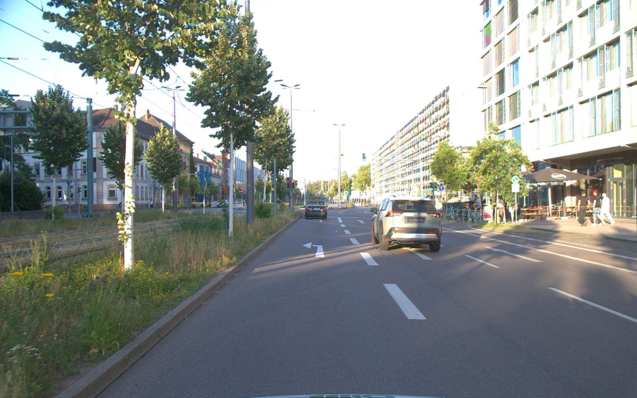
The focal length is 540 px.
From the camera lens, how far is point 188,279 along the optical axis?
29.1ft

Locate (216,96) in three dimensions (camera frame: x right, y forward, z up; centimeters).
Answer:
(-363, 1816, 320)

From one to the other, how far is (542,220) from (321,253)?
974 inches

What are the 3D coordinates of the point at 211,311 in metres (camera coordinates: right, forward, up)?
(-1.52, 7.23, -1.49)

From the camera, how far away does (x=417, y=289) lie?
952 cm

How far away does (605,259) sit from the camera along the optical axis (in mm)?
15167

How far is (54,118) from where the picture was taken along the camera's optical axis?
2760 centimetres

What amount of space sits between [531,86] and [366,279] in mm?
38883

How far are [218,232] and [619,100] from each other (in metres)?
26.3

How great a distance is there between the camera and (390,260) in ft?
45.9

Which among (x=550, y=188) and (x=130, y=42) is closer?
(x=130, y=42)

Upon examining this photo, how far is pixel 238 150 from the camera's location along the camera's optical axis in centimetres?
1913

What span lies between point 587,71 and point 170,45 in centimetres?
3416

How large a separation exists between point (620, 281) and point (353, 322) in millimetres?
6830

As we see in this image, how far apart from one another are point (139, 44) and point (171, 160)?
41.1m

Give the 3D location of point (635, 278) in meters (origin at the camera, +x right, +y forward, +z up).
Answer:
(6.56, 11.26, -1.66)

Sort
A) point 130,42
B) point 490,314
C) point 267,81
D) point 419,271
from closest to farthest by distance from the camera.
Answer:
point 490,314 → point 130,42 → point 419,271 → point 267,81

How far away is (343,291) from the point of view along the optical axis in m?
9.11

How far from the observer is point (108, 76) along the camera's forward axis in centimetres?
842

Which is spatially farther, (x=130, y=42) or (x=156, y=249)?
(x=156, y=249)

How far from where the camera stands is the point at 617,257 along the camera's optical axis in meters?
15.7

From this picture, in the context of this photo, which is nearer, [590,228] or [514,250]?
[514,250]

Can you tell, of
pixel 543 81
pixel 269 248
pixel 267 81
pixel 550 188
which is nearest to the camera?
pixel 269 248
